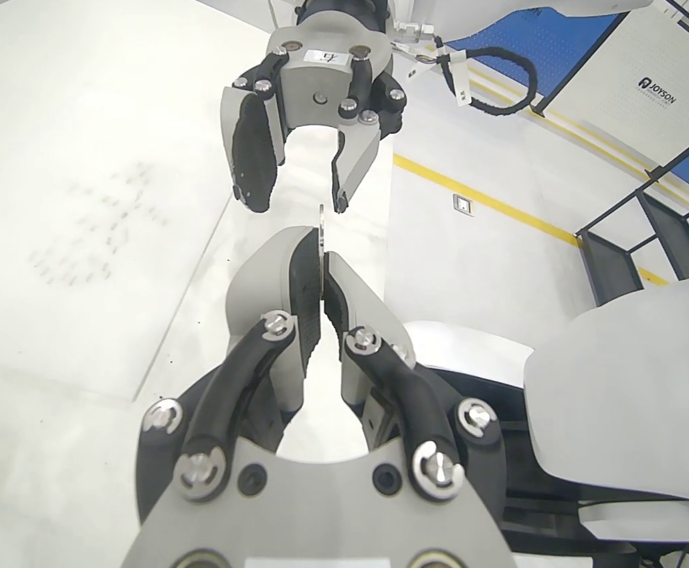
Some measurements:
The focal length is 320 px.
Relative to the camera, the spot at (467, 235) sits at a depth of 177.8 cm.
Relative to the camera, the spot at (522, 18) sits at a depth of 242.2 cm.
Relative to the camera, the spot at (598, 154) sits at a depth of 311.1 cm.
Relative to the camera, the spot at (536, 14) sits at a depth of 238.6 cm.
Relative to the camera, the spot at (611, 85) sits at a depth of 276.3 cm.
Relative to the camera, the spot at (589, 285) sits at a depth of 202.7 cm.
